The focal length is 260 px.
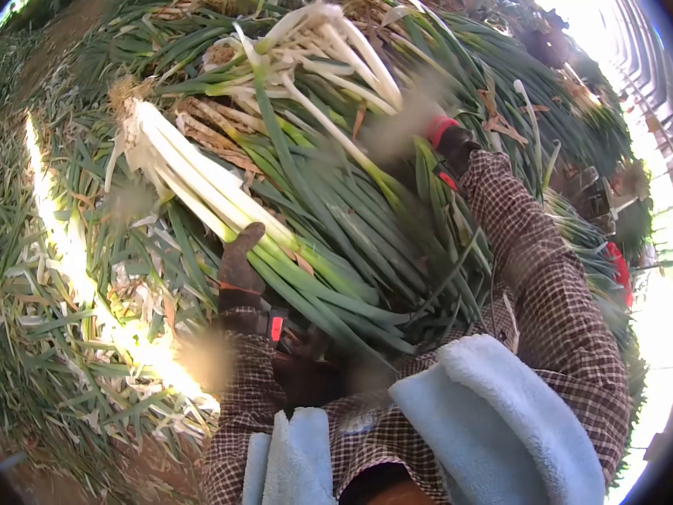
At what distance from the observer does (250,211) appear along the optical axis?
353 millimetres

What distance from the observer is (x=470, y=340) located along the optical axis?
201 mm

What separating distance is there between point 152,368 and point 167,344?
0.123m

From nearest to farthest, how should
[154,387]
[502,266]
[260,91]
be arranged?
[502,266] < [260,91] < [154,387]

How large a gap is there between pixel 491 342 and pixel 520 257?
0.118 meters

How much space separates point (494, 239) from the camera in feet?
0.997

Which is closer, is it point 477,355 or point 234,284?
point 477,355

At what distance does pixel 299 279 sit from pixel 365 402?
21.2 cm

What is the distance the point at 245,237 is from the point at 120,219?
1.895ft

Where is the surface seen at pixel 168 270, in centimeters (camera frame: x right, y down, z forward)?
(-43.2, 5.0, 56.2)

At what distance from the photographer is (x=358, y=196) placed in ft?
1.563

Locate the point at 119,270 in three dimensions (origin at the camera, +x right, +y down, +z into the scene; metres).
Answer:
(-0.607, 0.057, 0.536)

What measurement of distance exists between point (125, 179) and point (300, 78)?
1.970ft

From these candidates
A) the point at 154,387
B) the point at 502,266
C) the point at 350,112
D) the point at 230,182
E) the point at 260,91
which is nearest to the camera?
the point at 502,266

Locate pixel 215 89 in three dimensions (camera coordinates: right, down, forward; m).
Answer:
(-0.272, -0.370, 0.452)

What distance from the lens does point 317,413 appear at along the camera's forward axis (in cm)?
24.5

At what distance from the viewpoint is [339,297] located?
16.77 inches

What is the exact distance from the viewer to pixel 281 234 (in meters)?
0.380

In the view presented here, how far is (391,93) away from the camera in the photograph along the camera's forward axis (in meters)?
0.389

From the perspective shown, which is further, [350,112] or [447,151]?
[350,112]

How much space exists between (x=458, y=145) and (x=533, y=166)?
0.470m

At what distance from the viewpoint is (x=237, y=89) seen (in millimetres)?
455

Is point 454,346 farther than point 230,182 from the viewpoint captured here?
No
